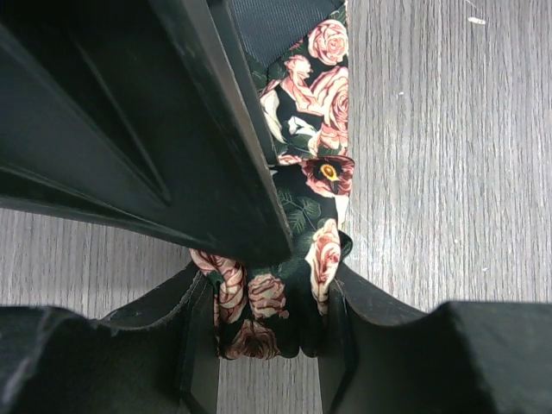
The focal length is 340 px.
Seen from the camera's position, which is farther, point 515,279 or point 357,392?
point 515,279

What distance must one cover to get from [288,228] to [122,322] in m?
0.045

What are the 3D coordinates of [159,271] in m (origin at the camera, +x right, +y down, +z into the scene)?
(-0.055, 0.029, 0.158)

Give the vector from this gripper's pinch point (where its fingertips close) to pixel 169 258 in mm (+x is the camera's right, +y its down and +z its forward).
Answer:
(-47, 5, 9)

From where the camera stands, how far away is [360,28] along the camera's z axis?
16.7cm

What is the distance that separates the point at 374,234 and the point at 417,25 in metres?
0.107

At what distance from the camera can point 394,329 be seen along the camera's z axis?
1.69 inches

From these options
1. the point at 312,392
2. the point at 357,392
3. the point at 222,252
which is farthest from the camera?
the point at 312,392

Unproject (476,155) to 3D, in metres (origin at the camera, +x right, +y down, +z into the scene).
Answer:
(0.097, -0.026, 0.163)

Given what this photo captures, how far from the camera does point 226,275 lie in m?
0.102

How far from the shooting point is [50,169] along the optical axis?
0.068 m

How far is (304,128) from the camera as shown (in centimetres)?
11.2

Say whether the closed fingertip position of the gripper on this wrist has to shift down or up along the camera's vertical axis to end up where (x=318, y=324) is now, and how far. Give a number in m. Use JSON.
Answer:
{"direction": "down", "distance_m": 0.017}

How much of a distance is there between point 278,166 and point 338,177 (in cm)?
2.0

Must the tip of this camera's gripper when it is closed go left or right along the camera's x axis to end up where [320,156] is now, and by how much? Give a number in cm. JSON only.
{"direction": "right", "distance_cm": 1.8}

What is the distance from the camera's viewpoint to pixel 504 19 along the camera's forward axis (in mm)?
168

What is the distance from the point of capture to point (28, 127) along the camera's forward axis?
0.061 meters

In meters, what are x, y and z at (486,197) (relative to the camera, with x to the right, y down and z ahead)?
(0.101, -0.006, 0.161)

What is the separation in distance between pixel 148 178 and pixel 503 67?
0.591ft

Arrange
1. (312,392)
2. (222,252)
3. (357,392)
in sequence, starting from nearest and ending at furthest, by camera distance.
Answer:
(357,392)
(222,252)
(312,392)

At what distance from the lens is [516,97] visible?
0.541ft

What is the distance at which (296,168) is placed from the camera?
111 millimetres

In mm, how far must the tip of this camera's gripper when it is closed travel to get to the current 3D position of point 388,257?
57

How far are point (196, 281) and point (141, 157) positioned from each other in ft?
0.139

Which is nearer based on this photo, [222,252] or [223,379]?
[222,252]

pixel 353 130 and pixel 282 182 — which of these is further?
pixel 353 130

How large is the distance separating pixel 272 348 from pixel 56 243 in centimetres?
11.9
